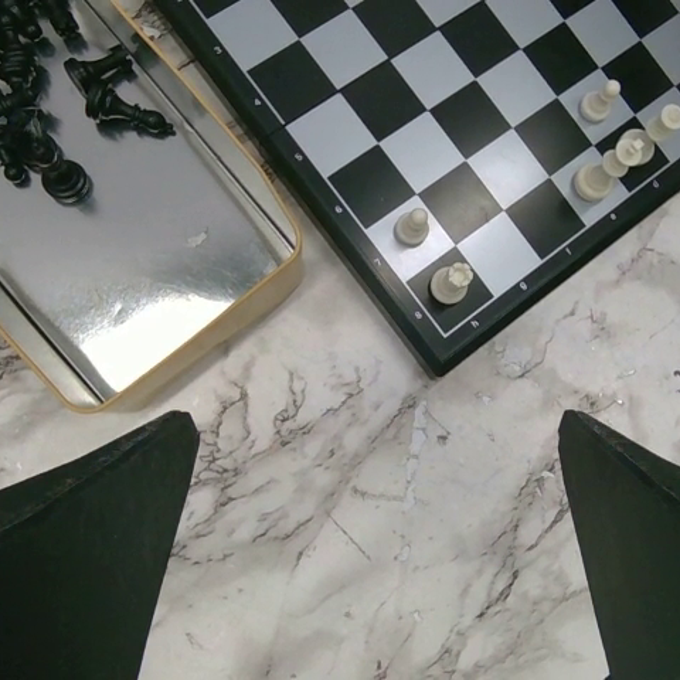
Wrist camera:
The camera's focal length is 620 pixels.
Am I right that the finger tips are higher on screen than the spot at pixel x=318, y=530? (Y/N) Y.
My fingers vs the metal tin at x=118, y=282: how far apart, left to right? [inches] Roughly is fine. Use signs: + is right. -5
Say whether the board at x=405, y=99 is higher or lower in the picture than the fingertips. Higher.
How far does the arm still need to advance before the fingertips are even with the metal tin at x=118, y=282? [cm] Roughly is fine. 13
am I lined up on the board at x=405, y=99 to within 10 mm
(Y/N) N.
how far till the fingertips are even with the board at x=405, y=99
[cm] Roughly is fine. 21
